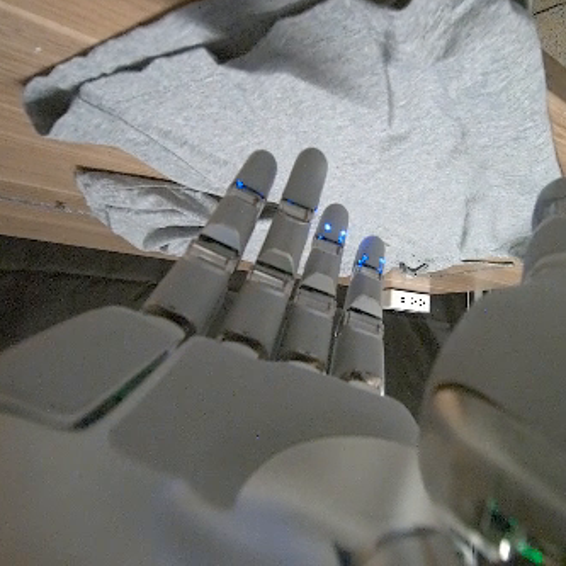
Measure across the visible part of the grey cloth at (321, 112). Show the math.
True span: about 29.8 cm
Endpoints: (29, 112), (546, 112)
Apparent span = 546 - 29 = 517 px
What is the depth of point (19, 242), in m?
0.65
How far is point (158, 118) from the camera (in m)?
0.24
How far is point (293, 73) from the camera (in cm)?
18.9
